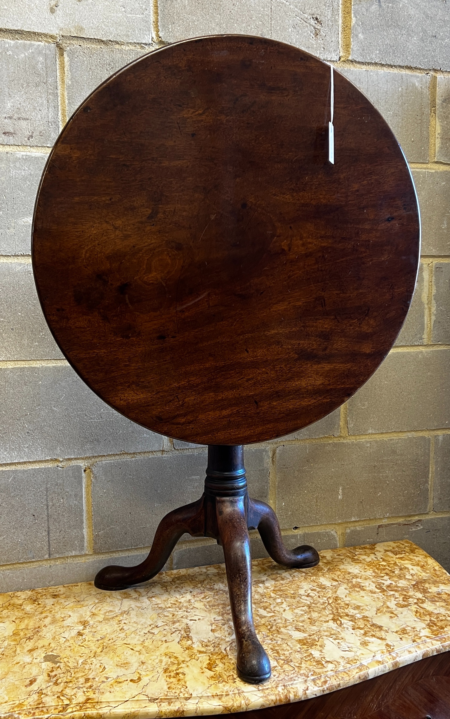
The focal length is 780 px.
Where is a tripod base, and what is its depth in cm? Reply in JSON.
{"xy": [235, 541], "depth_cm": 150.9}
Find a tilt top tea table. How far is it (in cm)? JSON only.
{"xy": [224, 267], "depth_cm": 135.0}
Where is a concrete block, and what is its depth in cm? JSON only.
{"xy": [154, 493], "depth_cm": 178.7}
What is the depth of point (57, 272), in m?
1.299
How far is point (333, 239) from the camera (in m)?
1.390
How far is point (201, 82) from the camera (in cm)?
131.1
